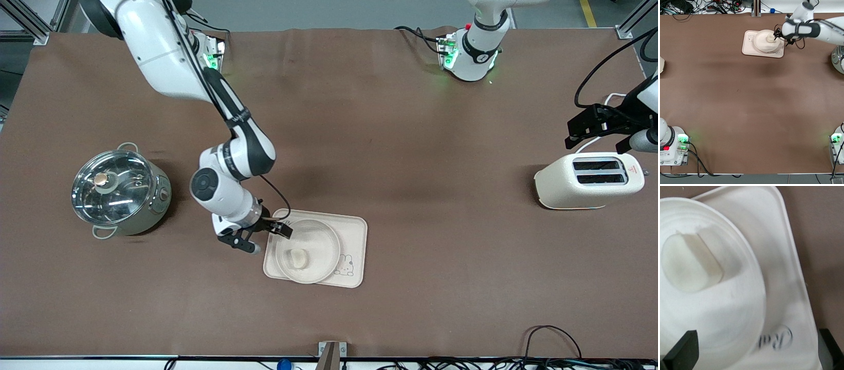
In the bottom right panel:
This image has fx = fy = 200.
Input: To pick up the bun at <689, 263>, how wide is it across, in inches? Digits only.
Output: 2
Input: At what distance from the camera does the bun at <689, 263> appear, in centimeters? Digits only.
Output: 22
